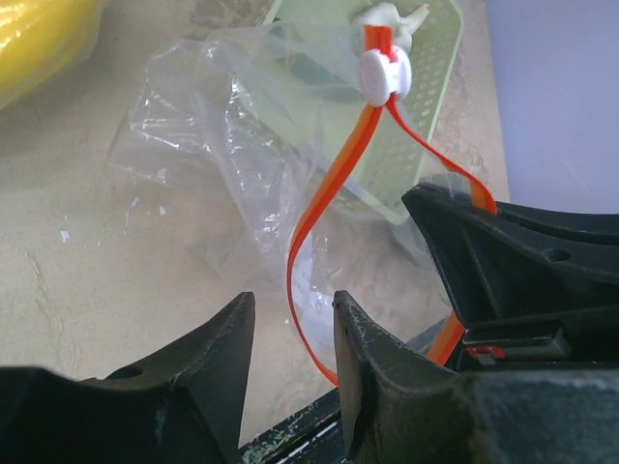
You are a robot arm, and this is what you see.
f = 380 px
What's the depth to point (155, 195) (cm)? ~30.6 centimeters
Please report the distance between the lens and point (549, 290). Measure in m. ~0.168 meters
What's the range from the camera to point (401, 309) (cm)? ~50.0 centimeters
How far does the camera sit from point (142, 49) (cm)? ~30.2 centimeters
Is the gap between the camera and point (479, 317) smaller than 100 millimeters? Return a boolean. False
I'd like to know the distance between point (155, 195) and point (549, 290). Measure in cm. ~28.0 centimeters
